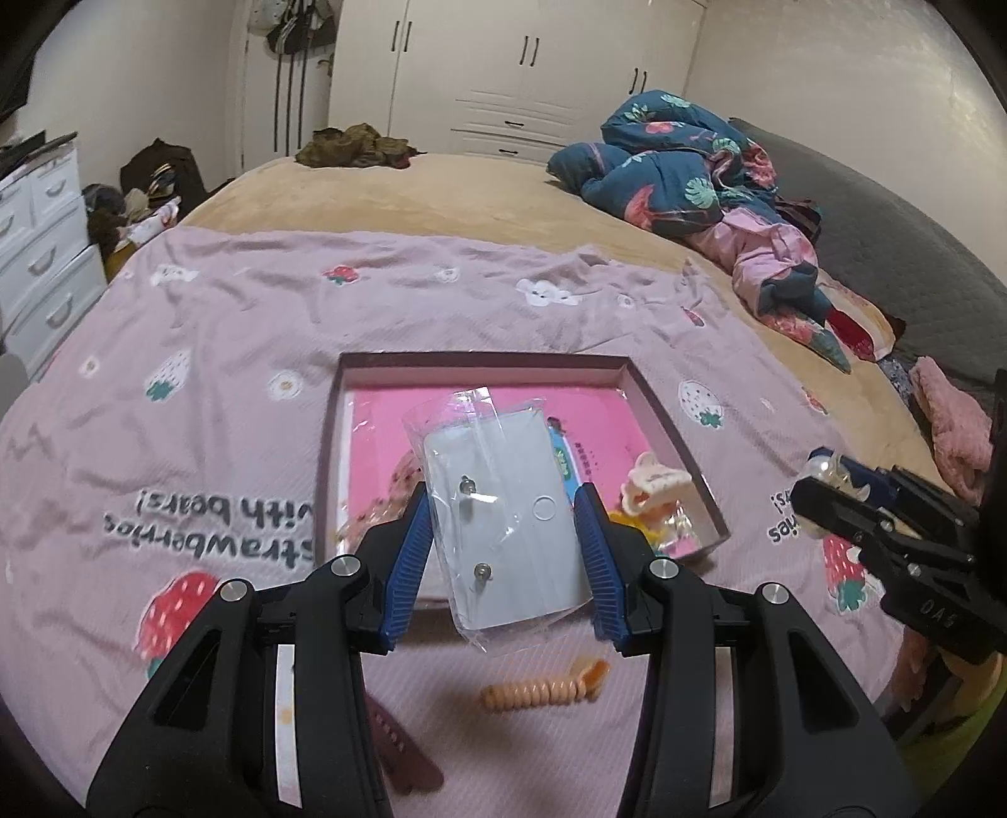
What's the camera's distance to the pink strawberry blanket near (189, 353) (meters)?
The pink strawberry blanket near (189, 353) sits about 0.315 m away.

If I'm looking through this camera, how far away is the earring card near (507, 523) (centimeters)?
The depth is 10.8 cm.

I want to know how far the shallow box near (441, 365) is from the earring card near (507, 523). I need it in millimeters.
I'd say 272 mm.

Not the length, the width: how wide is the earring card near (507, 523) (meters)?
That'd be about 0.039 m.

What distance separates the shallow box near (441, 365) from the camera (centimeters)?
Maybe 36.4 cm.

